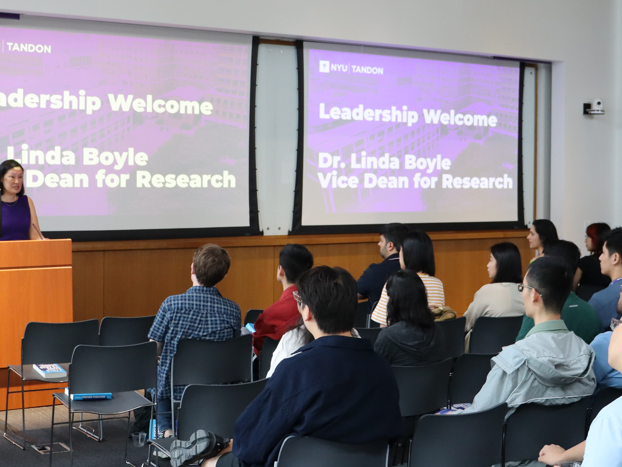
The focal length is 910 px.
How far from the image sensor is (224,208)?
8.35m

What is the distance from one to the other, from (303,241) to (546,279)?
522 cm

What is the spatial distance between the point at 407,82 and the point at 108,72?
3.16 m

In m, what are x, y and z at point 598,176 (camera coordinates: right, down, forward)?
(3.40, -0.67, 10.58)

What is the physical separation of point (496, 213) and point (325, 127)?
2441 mm

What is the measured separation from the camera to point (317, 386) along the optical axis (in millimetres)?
3010

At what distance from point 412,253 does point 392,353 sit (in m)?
1.45

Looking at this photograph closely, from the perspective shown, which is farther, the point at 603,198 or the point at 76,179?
the point at 603,198

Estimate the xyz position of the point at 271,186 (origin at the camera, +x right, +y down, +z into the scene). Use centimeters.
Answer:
(-38, -45, 864)

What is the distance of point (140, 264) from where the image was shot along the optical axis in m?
7.91

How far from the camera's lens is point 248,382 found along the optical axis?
423cm

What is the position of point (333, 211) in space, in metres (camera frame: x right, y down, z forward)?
(0.22, -0.22, 8.95)

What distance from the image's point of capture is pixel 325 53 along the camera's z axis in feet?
28.9

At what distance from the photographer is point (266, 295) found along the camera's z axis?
864 centimetres

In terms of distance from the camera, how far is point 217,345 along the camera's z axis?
452 cm

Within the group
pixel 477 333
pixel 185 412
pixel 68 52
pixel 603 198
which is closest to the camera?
pixel 185 412

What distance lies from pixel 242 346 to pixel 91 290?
3431 mm

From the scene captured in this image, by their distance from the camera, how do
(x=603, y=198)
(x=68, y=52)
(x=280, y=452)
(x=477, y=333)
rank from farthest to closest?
(x=603, y=198) → (x=68, y=52) → (x=477, y=333) → (x=280, y=452)

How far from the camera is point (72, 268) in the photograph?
7471 millimetres

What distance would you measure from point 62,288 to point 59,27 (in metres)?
2.43

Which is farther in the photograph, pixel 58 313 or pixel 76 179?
pixel 76 179

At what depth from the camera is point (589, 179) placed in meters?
10.5

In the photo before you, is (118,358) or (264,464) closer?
(264,464)
